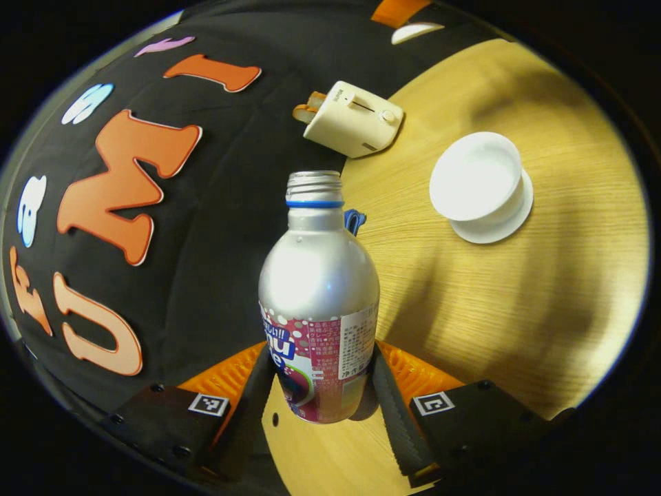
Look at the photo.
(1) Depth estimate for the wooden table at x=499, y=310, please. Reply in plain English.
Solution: The camera is separated from the wooden table at x=499, y=310 by 113 millimeters.
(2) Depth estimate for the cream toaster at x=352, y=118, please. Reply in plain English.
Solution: The camera is separated from the cream toaster at x=352, y=118 by 325 millimeters.
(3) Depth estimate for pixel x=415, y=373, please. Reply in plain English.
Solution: The camera is separated from pixel x=415, y=373 by 90 millimeters.
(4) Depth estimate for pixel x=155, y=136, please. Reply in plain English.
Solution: The camera is separated from pixel x=155, y=136 by 322 millimeters.
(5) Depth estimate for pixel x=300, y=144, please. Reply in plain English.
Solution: The camera is separated from pixel x=300, y=144 by 462 millimeters.
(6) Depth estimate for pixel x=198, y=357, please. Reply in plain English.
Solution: The camera is separated from pixel x=198, y=357 by 381 millimeters.
